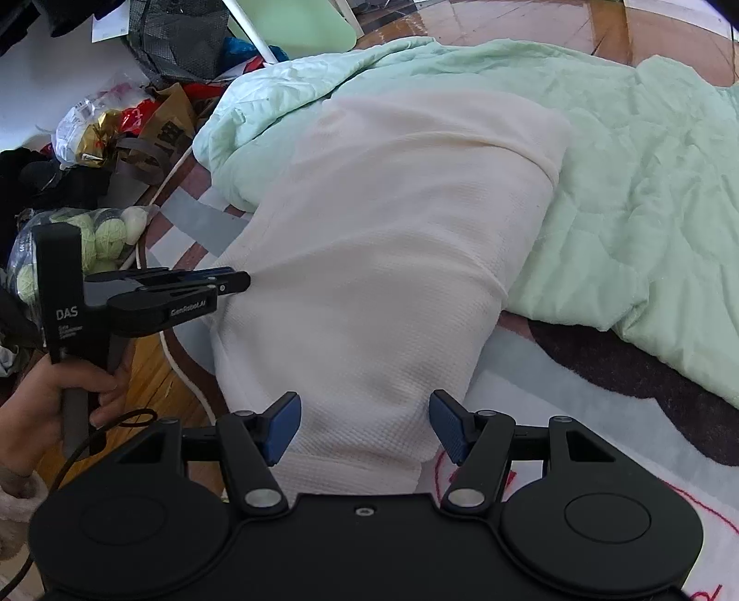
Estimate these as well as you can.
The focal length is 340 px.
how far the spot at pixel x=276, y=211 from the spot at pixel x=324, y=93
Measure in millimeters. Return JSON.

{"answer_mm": 323}

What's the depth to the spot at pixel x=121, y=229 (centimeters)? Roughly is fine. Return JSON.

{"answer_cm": 51}

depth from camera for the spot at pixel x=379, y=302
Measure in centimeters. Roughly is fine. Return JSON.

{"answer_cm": 20}

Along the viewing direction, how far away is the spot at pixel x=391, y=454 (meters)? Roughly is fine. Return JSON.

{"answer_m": 0.16}

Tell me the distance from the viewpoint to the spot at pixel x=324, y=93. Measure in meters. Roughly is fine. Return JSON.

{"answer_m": 0.50}

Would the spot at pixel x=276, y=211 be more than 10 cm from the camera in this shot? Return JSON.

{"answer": true}

